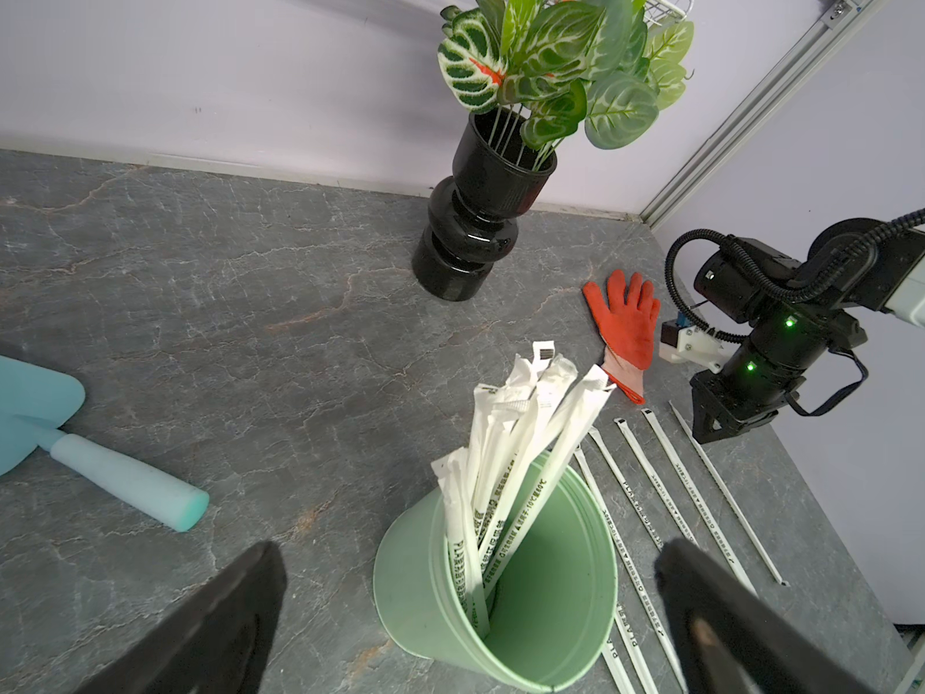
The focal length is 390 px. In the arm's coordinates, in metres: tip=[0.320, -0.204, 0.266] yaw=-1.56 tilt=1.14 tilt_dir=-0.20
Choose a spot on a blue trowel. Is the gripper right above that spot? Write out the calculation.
Blue trowel: at (23, 421)
Going straight down, the gripper lands at: (325, 618)
Gap right in the image ~ -0.218 m
Gap up in the image ~ 0.100 m
Image right, in the arm's axes = (cos(yaw), sin(yaw)) = (cos(-1.56), sin(-1.56)) = (0.011, -1.000)
Image up, in the arm's axes = (-sin(yaw), cos(yaw)) = (1.000, 0.011)
Move = gap right * image right + gap up * image up = -0.218 * (0.011, -1.000) + 0.100 * (1.000, 0.011) = (0.098, 0.219) m
Target = tip + move = (0.320, -0.204) + (0.098, 0.219) = (0.418, 0.015) m
Distance to move = sqrt(0.098**2 + 0.219**2) = 0.240 m
Lined up (within 0.02 m)? 0.240 >= 0.02, so no
